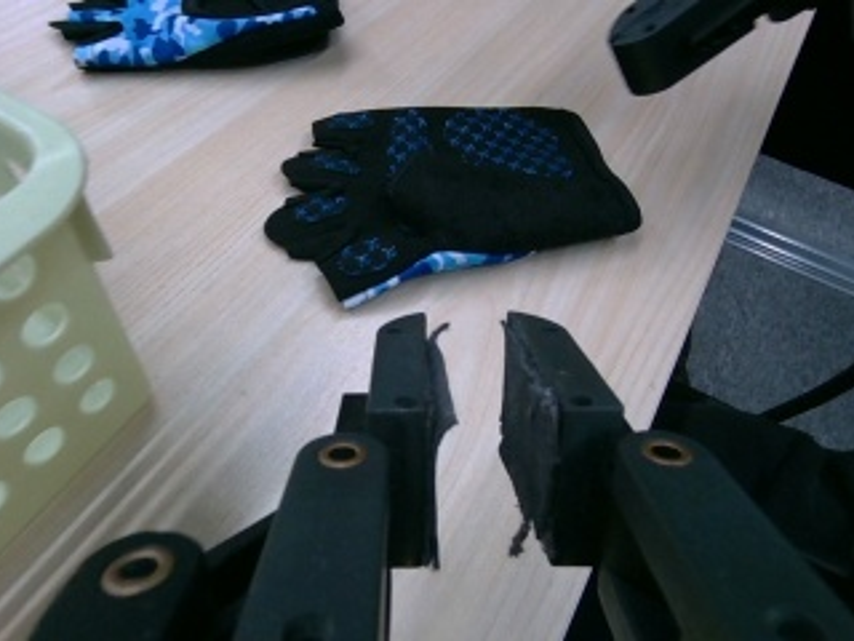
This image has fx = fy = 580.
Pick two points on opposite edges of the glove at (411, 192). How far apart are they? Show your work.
Actual size ≈ 13.0 cm
Endpoints: (265, 232), (593, 143)
Size in pixels = √((593 - 265)² + (232 - 143)²) = 340 px
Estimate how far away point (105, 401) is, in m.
0.141
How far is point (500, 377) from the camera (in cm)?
17.7
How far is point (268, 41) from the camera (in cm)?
24.5
